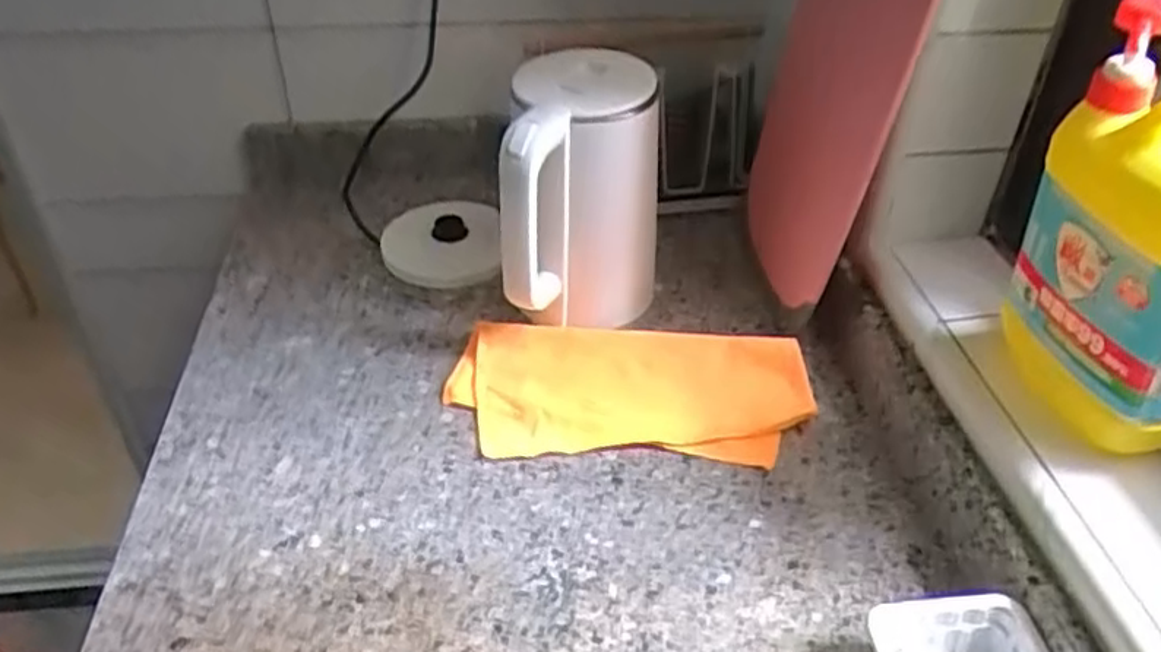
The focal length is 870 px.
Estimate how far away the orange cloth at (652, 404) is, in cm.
71.8
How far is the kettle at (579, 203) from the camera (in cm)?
73.5
